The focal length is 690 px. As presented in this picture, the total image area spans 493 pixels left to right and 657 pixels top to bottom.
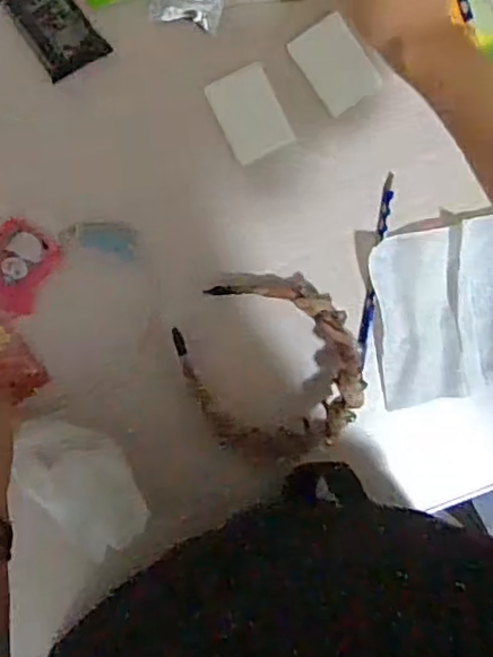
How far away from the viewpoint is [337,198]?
59.1 cm

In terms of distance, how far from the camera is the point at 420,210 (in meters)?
0.603

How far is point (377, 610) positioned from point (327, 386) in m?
0.178

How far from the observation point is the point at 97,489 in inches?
24.25

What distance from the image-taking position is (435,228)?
601 mm

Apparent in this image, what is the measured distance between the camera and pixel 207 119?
561mm

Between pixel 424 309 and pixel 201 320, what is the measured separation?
0.649 ft

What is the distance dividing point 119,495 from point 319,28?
43.3 centimetres

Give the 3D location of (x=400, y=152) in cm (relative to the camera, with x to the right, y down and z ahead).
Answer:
(13.2, -15.2, 58.7)

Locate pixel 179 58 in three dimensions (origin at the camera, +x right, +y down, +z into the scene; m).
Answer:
(-0.055, -0.222, 0.549)

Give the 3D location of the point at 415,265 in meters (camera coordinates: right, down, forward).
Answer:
(0.147, -0.056, 0.606)

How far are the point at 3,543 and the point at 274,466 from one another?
23.1 centimetres

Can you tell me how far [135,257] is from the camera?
1.919 ft

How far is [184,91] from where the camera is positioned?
55.7cm

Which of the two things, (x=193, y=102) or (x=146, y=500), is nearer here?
(x=193, y=102)

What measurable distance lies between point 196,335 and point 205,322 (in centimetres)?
1.3

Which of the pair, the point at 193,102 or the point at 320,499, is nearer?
the point at 193,102

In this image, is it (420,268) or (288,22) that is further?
(420,268)

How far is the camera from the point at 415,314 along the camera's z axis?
621mm

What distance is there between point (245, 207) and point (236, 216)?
0.011 meters

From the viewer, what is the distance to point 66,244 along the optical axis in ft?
1.895
